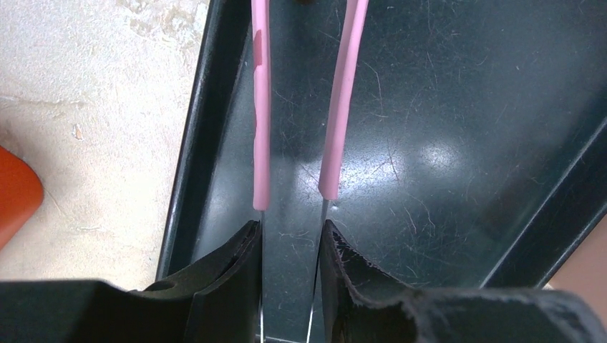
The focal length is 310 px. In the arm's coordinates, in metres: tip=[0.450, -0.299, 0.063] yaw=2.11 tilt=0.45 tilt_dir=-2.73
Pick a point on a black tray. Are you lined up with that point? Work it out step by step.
Black tray: pixel (469, 207)
Spot straight below the gripper: (290, 189)
Error right in the image: about 0.117 m
Error up in the image: about -0.016 m
Image right, in the arm's axes = (cos(yaw), sin(yaw)) = (cos(2.11), sin(2.11)) = (-0.513, 0.858)
Image up, in the arm's axes = (-sin(yaw), cos(yaw)) = (-0.858, -0.513)
Move = error right * image right + error up * image up = 0.117 * (-0.513, 0.858) + (-0.016) * (-0.858, -0.513) = (-0.046, 0.109) m
Target = tip + move = (0.450, -0.299) + (-0.046, 0.109) = (0.404, -0.190) m
Length of the move = sqrt((-0.046)^2 + 0.109^2) = 0.118 m
Lined up (within 0.02 m)? 0.118 >= 0.02, so no
